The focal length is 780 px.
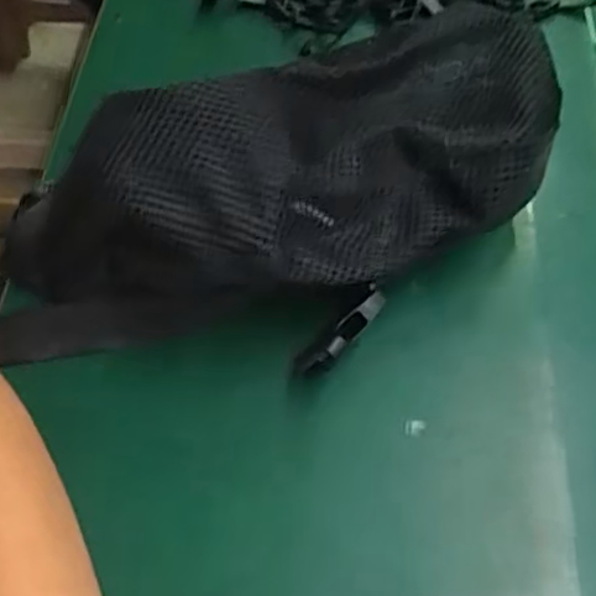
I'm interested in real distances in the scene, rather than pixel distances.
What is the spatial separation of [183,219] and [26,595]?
145 mm

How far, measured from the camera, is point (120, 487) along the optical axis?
12.05 inches

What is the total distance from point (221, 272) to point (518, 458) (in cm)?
14.0

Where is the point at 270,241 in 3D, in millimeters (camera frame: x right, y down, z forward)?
(-11, -22, 303)

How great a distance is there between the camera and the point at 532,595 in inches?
11.38

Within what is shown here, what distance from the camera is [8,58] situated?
1.472m

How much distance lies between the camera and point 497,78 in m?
0.355

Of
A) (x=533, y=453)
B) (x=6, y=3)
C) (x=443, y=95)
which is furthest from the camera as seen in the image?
(x=6, y=3)

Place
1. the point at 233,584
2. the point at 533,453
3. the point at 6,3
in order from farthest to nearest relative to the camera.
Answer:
the point at 6,3 → the point at 533,453 → the point at 233,584

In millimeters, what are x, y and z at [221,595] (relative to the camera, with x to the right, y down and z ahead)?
(-28, 110, 285)

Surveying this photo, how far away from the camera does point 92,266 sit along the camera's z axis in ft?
1.083

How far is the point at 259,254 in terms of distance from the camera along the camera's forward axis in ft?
0.988

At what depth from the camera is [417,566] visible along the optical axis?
295mm

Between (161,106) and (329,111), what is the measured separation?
0.079 m

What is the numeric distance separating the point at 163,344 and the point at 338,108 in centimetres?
13.3

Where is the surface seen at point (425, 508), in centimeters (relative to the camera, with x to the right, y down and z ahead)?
(4.9, 8.2, 30.7)

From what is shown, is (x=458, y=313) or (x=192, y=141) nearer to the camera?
(x=192, y=141)

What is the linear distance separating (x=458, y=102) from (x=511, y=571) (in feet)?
0.646

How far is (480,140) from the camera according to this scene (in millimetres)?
344

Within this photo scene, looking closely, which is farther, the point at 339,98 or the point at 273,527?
the point at 339,98

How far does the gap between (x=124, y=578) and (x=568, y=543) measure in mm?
166

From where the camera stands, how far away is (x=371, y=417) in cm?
32.8

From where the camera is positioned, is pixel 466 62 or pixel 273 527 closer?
pixel 273 527
